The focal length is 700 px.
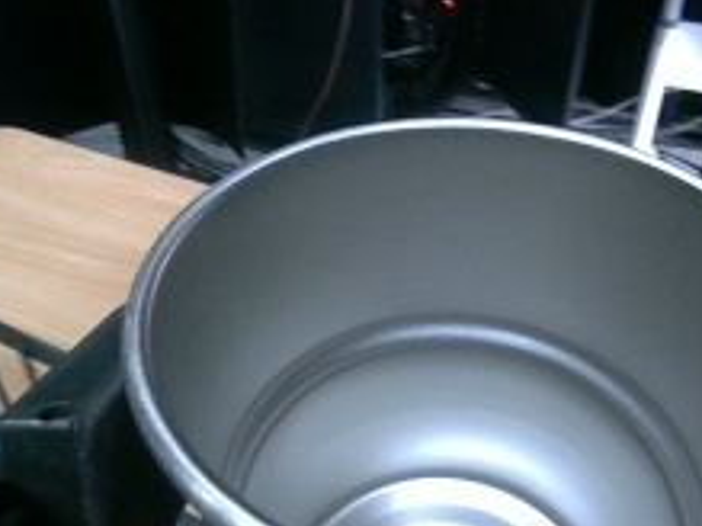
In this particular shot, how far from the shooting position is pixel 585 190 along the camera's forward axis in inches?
4.08

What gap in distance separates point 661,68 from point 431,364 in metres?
1.69

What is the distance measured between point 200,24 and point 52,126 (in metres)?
0.38

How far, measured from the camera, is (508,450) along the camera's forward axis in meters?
0.13

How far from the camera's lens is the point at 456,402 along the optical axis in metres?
0.13

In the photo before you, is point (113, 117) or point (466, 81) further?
point (466, 81)

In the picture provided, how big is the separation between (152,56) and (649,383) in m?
1.54

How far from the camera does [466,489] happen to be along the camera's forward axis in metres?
0.13

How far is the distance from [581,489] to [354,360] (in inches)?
1.83

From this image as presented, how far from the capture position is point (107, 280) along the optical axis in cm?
44.1

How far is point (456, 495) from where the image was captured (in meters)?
0.13

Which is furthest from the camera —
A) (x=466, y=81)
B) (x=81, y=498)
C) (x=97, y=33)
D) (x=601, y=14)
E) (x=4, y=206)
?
(x=466, y=81)

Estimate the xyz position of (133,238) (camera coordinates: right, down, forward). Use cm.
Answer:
(-14.6, -1.6, 48.2)

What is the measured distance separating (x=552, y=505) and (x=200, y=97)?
1.63 m

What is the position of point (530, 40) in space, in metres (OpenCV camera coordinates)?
(0.445, -0.548, 1.721)

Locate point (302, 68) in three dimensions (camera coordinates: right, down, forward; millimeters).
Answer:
(-102, -422, 1556)

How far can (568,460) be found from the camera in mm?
122

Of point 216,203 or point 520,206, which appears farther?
point 520,206

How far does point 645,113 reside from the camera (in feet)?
5.42

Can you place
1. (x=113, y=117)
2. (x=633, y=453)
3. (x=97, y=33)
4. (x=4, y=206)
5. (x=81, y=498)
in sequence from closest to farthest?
(x=81, y=498), (x=633, y=453), (x=4, y=206), (x=97, y=33), (x=113, y=117)

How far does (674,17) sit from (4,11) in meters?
1.37

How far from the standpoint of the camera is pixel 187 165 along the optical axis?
1676mm

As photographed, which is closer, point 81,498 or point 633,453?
point 81,498
